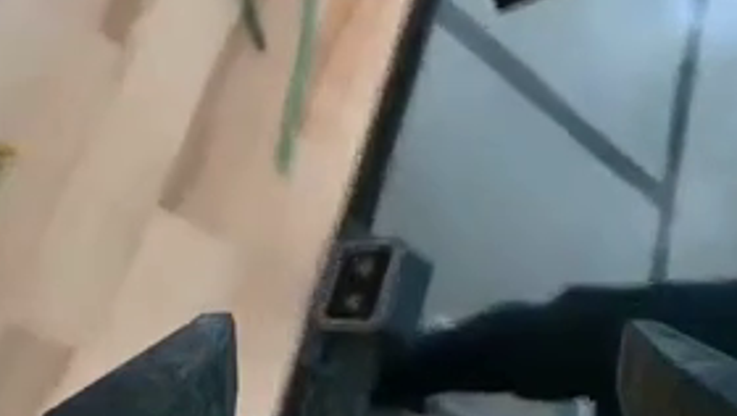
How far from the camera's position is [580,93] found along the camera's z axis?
2.094m

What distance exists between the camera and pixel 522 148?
190.7 cm

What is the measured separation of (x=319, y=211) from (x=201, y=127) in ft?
0.251

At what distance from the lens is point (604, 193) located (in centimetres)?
209.5

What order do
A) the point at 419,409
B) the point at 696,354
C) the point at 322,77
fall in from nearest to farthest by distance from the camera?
1. the point at 696,354
2. the point at 322,77
3. the point at 419,409

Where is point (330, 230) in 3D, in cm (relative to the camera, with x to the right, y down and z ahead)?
(-2.0, 1.2, 44.1)

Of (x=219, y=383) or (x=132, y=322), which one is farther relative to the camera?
(x=132, y=322)

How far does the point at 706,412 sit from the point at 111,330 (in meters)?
0.307

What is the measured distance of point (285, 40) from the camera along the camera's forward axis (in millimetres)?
437

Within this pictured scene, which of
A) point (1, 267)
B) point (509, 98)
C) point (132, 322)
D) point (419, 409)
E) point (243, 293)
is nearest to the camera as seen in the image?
point (1, 267)

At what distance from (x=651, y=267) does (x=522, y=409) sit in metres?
0.660

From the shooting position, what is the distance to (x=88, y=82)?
0.366 metres

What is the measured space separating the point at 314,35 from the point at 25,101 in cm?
16.0

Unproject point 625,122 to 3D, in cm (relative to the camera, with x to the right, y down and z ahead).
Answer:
(66.0, -22.1, 220.3)

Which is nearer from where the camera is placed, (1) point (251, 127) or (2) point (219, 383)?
(2) point (219, 383)

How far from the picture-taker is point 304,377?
417 mm

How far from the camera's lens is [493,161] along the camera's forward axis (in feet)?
6.033

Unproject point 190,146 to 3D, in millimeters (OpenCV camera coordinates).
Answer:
(-82, -29, 394)

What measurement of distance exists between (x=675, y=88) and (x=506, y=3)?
5.723 ft

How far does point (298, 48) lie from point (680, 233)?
81.28 inches

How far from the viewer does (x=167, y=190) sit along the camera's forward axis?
38.4 centimetres

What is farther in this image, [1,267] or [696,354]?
[1,267]

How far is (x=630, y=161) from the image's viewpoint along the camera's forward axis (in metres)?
2.195
